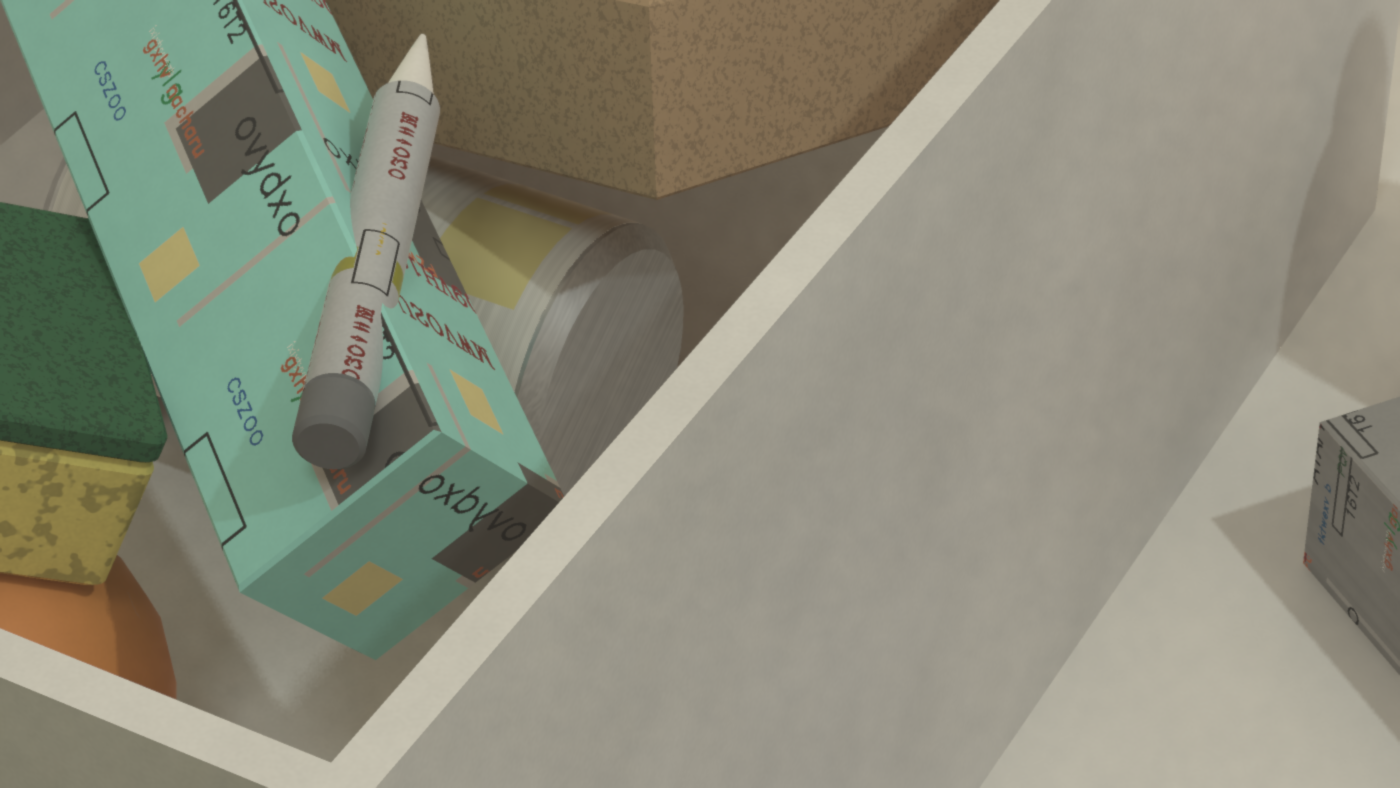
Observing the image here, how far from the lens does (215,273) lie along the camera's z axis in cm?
62.8

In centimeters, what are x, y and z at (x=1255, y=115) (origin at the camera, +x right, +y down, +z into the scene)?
(11.0, -5.5, 71.8)

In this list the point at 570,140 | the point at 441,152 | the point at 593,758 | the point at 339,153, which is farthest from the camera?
the point at 441,152

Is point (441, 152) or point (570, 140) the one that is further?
point (441, 152)

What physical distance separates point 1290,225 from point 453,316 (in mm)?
215

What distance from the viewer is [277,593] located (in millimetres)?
604

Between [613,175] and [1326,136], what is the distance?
17.8cm

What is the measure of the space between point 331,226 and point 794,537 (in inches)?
4.25

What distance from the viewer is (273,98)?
636 millimetres

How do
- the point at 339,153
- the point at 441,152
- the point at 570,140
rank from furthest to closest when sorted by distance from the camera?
the point at 441,152 > the point at 570,140 > the point at 339,153

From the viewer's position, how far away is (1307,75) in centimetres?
74.2

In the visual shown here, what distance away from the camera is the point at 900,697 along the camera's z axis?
0.631 metres

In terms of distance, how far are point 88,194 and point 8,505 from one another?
0.069m

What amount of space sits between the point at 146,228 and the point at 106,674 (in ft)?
0.593

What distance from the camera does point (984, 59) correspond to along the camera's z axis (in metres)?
0.579

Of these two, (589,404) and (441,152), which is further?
(441,152)

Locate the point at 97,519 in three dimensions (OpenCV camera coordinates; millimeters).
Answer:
(-103, 21, 619)

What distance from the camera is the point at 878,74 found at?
70.5 cm

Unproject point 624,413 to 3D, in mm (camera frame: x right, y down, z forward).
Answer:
(-15, 4, 736)

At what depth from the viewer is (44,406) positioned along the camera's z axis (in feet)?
1.987

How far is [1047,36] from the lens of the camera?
0.595 m

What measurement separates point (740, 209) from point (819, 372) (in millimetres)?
280

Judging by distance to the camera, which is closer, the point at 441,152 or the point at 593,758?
the point at 593,758
